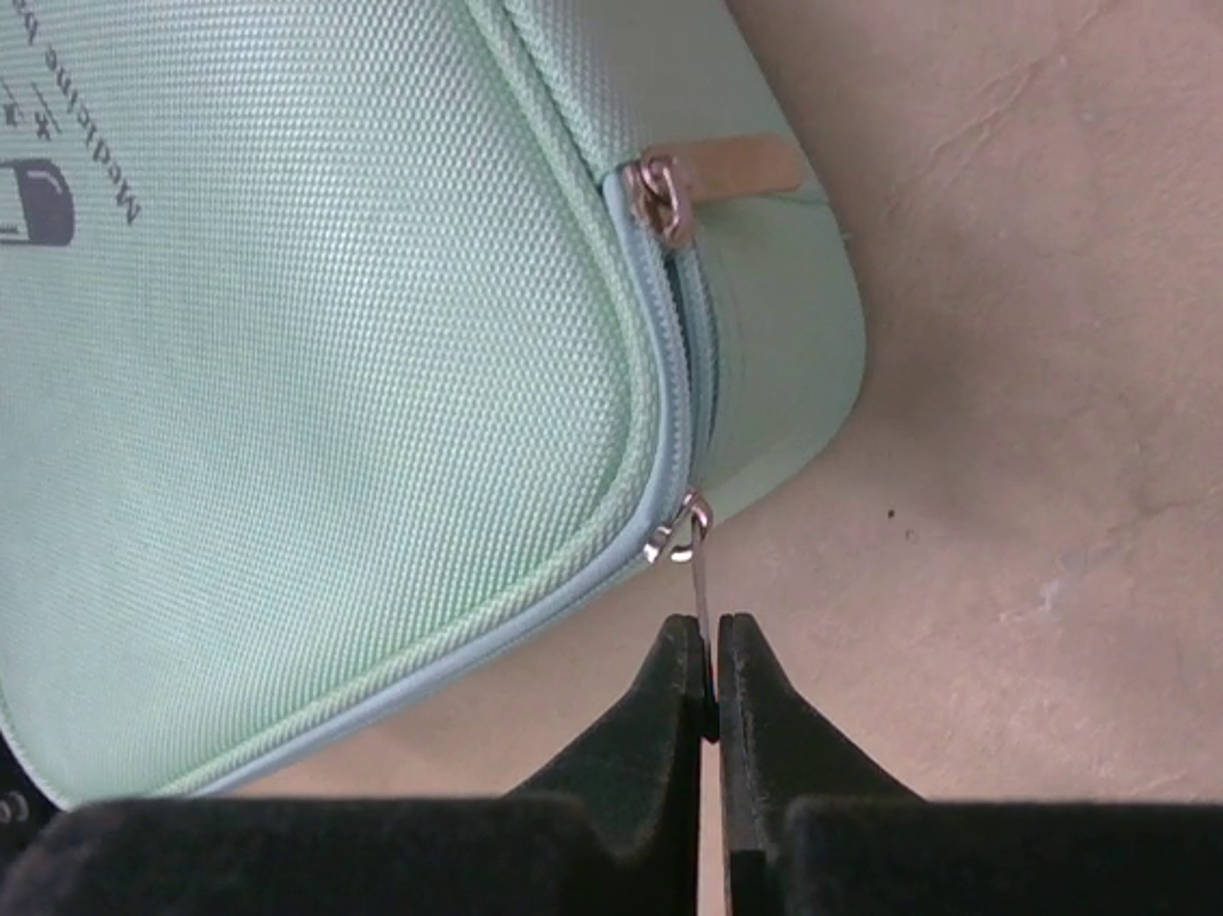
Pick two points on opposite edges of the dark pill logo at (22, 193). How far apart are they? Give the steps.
True size ≈ 1.7 cm
Edge pixels: (22, 160), (22, 245)
Apparent size = 245 - 160 = 85 px
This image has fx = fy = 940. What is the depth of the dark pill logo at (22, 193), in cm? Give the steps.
Distance = focal length * true size / apparent size = 940 * 1.7 / 85 = 18.8 cm
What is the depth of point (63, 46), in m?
0.174
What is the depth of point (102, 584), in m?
0.211
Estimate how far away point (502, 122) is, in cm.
13.8
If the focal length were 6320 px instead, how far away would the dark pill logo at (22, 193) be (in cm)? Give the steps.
Distance = focal length * true size / apparent size = 6320 * 1.7 / 85 = 126.4 cm
